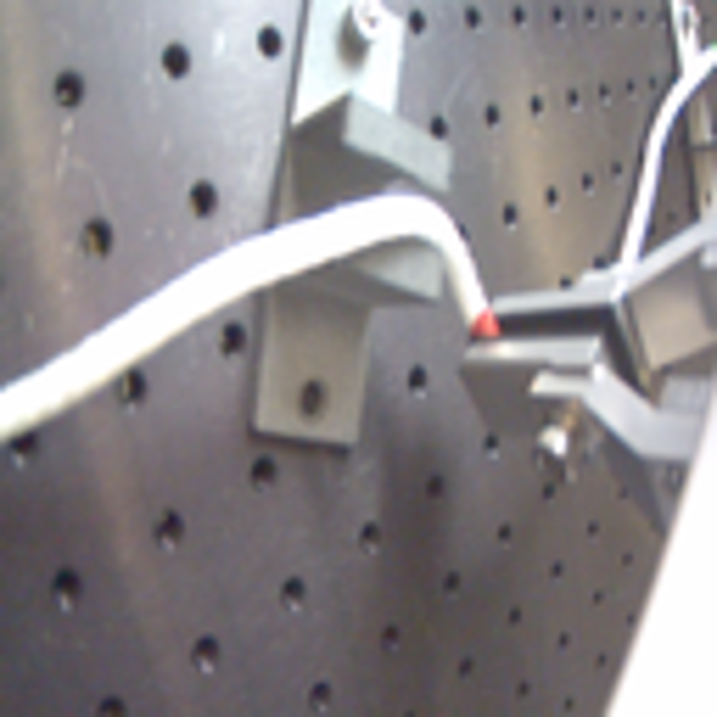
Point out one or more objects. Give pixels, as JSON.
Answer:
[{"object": "cable", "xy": [198, 305]}]

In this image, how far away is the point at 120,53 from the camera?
11.1cm

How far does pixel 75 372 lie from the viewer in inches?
3.48

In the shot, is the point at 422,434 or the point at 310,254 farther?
the point at 422,434

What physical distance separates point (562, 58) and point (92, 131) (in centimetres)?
16.8

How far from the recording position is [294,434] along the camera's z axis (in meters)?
0.135

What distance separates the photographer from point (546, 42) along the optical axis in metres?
0.196

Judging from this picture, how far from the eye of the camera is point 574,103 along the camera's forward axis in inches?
8.33

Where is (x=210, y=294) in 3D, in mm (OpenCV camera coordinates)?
(-25, -8, 94)

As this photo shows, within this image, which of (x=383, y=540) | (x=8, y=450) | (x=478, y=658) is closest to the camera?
(x=8, y=450)

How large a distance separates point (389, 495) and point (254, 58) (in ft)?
0.299

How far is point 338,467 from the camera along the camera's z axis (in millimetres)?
147

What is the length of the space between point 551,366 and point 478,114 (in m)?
0.087

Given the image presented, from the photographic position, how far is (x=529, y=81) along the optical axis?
19.0cm

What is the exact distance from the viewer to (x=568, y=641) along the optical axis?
0.705 ft

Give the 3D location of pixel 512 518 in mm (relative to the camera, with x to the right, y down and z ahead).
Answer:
(49, 39, 189)

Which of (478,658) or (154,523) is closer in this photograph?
(154,523)

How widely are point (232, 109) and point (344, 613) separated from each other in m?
0.099
